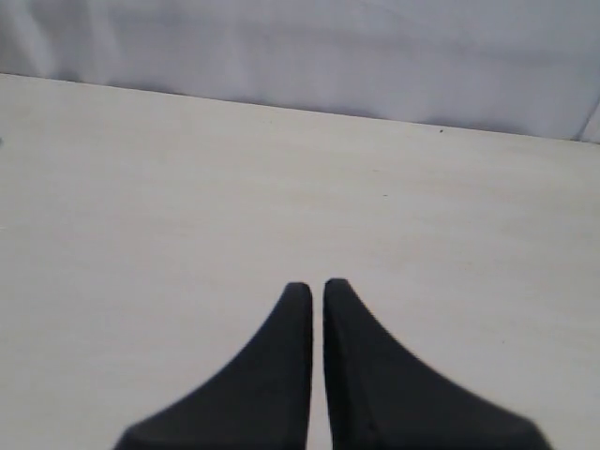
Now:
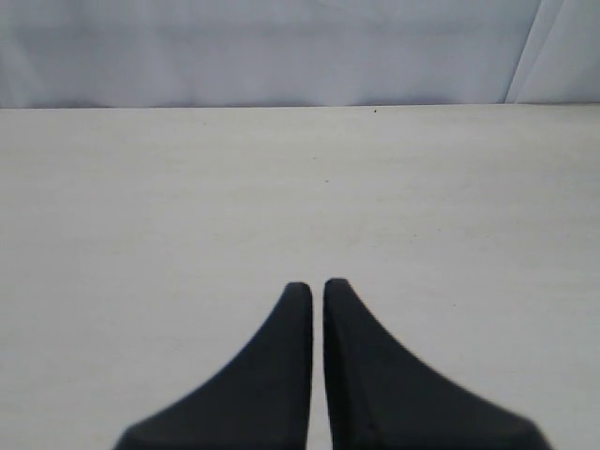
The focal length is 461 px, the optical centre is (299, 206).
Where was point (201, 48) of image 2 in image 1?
[277, 48]
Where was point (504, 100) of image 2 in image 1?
[579, 138]
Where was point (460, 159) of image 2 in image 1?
[526, 193]
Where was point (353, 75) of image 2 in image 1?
[424, 93]
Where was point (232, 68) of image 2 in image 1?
[305, 72]
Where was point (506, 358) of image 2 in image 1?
[555, 403]
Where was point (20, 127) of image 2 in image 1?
[100, 102]
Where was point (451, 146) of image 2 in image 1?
[517, 178]
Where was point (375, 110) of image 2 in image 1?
[441, 130]
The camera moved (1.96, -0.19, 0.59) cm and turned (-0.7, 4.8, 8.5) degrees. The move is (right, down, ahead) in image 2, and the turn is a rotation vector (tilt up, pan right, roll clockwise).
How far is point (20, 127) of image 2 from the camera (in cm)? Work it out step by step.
In image 1: (100, 102)
Lens distortion: small
Corrected for the turn = (100, 102) rotated by (0.7, -4.8, -8.5) degrees = (37, 126)
Disparity in x = 37 - 20 = 17 px
Pixels from centre = 37 - 299 = -262 px
Depth = (focal length × move right - pixels from centre × move ahead) / disparity = (461 × 1.96 - (-262) × 0.59) / 17 = (903.56 - (-154.58)) / 17 = 1058.14 / 17 = 62.2 cm
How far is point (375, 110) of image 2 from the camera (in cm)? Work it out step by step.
In image 1: (441, 130)
Lens distortion: small
Corrected for the turn = (441, 130) rotated by (0.7, -4.8, -8.5) degrees = (387, 109)
Disparity in x = 387 - 375 = 12 px
Pixels from centre = 387 - 299 = 88 px
Depth = (focal length × move right - pixels from centre × move ahead) / disparity = (461 × 1.96 - 88 × 0.59) / 12 = (903.56 - 51.92) / 12 = 851.64 / 12 = 71.0 cm
